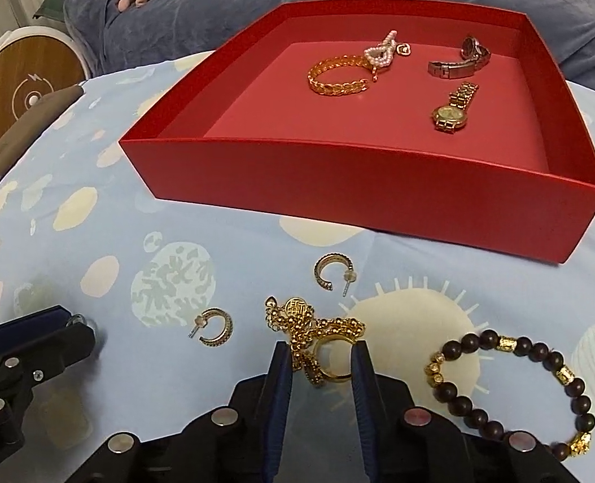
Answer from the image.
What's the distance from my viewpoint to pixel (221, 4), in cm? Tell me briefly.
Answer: From where the picture was taken, pixel (221, 4) is about 71.0 cm away.
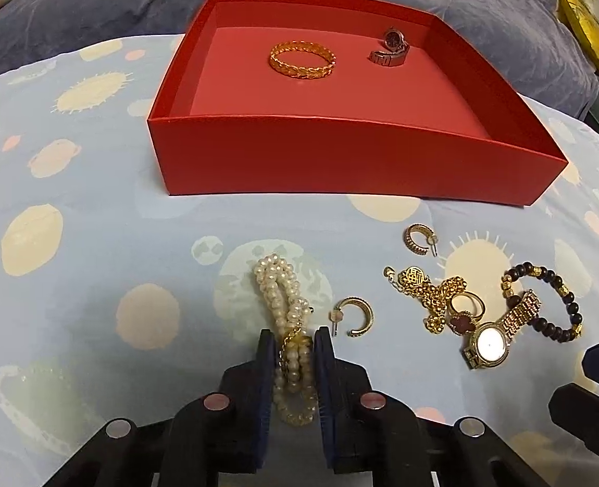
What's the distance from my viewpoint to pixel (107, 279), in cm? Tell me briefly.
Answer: From where the picture was taken, pixel (107, 279) is about 12.8 cm away.
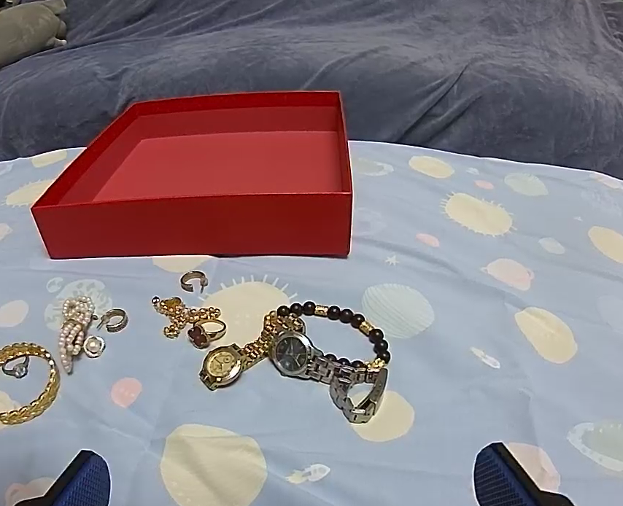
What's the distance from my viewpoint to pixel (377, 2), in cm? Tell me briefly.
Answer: From where the picture was taken, pixel (377, 2) is about 109.6 cm away.
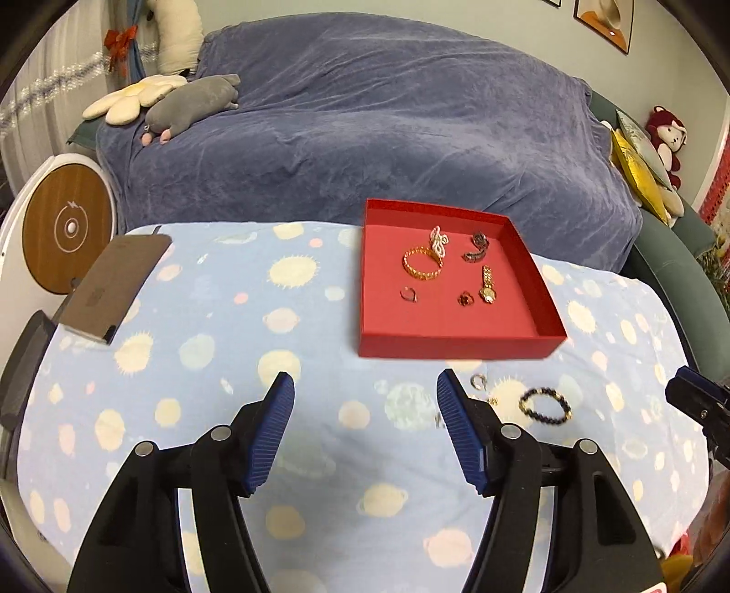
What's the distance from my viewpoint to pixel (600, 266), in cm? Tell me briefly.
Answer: From where the picture was taken, pixel (600, 266) is about 84.9 cm away.
